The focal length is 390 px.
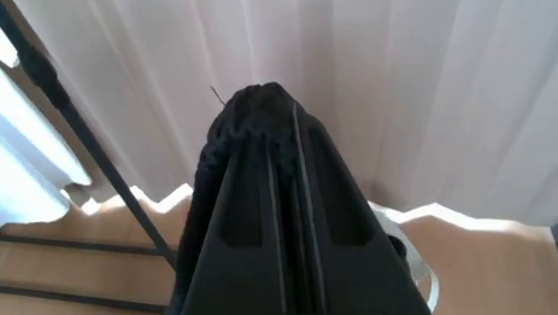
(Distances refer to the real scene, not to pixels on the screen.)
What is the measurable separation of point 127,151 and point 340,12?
27.14 inches

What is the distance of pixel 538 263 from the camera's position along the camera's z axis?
1.145m

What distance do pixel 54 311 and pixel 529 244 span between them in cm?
139.1

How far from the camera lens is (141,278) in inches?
46.06

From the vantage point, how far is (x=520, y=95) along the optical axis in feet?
2.597

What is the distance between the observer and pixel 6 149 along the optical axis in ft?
2.504

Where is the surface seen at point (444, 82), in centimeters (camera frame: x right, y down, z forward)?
(32.0, -14.6, 78.2)

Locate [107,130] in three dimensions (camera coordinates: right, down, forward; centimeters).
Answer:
(-44.1, -6.8, 98.1)

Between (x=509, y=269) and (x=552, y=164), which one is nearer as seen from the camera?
(x=552, y=164)

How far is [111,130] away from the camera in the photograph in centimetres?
98.6

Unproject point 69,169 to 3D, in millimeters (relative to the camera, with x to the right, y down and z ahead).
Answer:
(-514, 30, 928)

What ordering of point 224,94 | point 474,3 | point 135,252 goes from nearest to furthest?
point 474,3
point 224,94
point 135,252

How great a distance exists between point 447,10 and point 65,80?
78.0 cm

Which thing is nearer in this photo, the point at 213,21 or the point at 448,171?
the point at 213,21

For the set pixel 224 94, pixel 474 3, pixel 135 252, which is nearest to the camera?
pixel 474 3

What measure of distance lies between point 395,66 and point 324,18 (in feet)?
0.574

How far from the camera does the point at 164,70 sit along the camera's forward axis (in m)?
0.816

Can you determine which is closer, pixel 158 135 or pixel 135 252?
pixel 158 135

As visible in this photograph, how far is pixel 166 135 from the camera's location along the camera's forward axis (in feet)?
3.253

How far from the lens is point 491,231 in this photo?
3.970 feet

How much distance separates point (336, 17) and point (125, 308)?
3.161ft

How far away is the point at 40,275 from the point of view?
1188 mm

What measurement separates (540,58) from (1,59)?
97.4 centimetres
